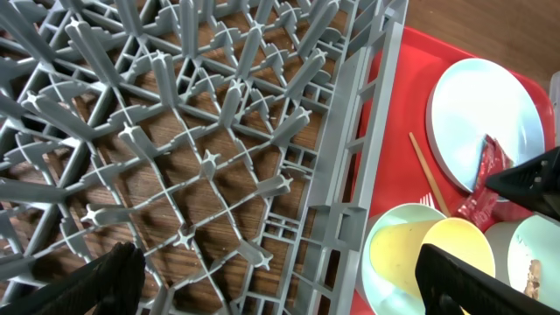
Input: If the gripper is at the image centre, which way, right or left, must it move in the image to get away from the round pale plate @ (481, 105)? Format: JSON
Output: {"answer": "left"}
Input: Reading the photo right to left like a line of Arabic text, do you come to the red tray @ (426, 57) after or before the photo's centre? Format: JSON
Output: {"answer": "before"}
